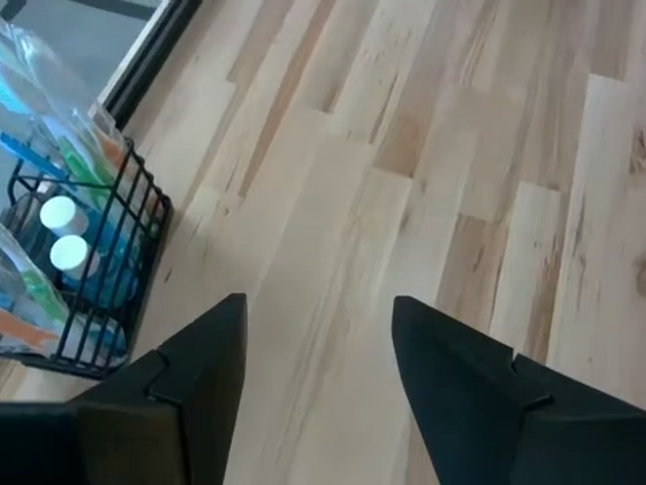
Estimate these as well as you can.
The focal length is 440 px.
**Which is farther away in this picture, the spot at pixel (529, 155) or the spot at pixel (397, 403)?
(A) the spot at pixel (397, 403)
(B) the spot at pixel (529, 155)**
B

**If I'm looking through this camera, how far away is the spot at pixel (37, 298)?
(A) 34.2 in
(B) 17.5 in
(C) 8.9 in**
C

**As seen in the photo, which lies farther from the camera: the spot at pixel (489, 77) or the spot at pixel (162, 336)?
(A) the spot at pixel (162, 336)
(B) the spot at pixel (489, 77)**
B

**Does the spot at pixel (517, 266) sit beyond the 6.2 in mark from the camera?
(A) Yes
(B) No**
A

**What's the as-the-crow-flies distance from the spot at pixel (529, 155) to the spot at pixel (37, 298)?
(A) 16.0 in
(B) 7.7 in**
A

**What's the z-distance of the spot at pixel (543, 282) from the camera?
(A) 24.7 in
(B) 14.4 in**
B

